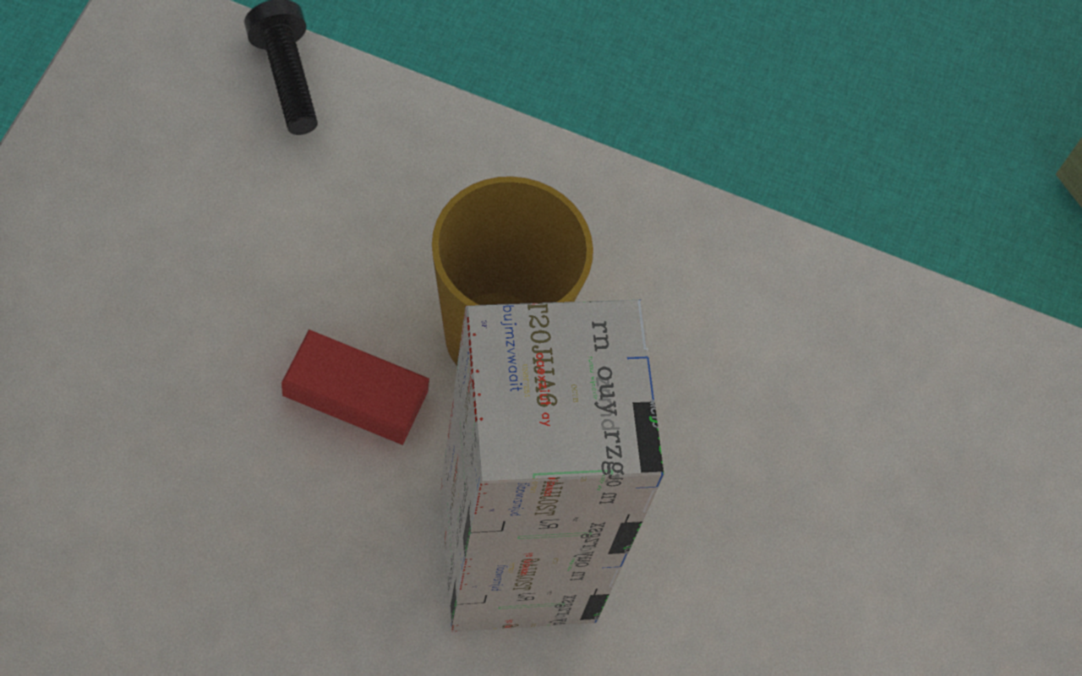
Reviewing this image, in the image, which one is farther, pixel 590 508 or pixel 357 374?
pixel 357 374

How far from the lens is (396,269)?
869 millimetres

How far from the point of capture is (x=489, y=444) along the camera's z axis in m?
0.630

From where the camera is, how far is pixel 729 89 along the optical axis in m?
1.694

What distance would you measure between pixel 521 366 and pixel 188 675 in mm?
240

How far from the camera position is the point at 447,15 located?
1698 mm

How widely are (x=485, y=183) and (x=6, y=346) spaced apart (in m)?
0.241

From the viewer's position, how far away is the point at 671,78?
5.553 feet

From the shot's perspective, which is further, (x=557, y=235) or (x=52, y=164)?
(x=52, y=164)

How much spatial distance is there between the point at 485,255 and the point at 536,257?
24 mm

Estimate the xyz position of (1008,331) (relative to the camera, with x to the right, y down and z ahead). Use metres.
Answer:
(0.234, -0.003, 0.888)

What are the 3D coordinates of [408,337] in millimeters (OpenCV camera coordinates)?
(-64, 0, 854)

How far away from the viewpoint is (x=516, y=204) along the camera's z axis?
2.632ft

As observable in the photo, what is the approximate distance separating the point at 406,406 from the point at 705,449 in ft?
0.473

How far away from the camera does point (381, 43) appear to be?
167.7 centimetres

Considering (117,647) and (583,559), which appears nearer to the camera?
(583,559)

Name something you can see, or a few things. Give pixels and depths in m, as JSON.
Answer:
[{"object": "bolt", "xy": [284, 58], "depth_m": 0.888}, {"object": "block", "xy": [355, 387], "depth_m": 0.820}]

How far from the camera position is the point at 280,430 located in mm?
827
